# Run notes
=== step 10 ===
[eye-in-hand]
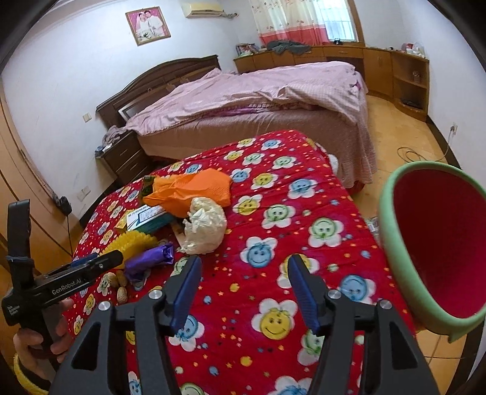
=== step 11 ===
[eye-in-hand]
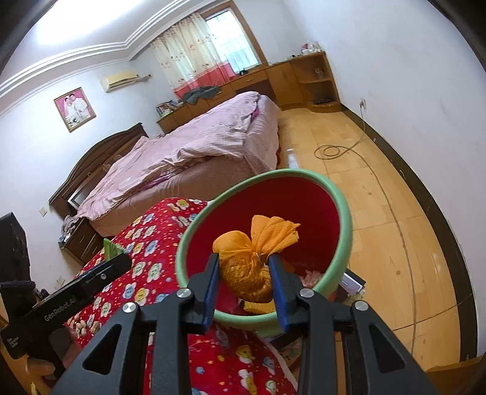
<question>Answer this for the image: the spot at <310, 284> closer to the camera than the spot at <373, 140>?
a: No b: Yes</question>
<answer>b</answer>
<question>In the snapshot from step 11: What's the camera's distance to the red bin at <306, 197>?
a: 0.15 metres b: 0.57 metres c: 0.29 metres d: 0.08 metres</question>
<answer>c</answer>
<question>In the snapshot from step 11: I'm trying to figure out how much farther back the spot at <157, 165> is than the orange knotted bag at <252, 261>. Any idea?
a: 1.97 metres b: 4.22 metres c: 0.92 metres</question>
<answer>c</answer>
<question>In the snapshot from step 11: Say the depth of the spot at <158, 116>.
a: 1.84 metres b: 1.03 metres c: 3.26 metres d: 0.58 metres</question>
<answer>c</answer>
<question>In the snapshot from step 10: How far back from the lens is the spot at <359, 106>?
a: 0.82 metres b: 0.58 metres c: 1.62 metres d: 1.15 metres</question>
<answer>b</answer>
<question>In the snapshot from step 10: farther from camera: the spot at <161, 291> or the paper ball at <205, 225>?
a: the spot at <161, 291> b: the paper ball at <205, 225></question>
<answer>b</answer>
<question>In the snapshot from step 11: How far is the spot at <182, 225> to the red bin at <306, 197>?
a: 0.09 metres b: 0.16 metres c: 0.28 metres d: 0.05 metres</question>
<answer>c</answer>
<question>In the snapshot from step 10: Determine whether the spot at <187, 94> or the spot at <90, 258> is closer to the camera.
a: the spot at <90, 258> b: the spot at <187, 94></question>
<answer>a</answer>
